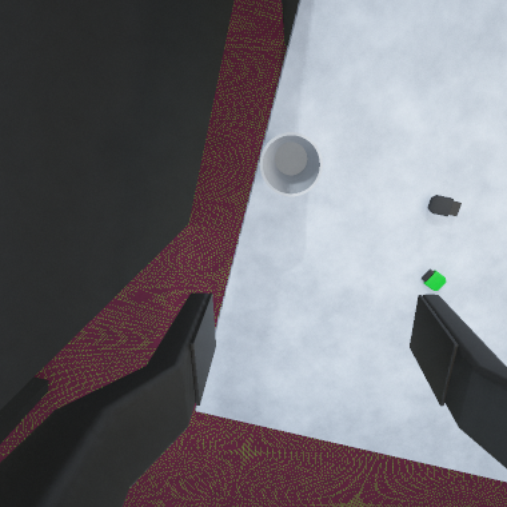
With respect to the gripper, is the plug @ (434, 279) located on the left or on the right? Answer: right
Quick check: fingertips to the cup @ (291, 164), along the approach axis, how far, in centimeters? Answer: 37.4
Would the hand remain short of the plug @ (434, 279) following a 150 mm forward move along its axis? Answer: yes
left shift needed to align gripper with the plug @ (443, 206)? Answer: no
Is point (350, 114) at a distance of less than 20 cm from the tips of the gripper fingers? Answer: no
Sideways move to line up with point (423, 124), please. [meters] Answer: 0.165 right
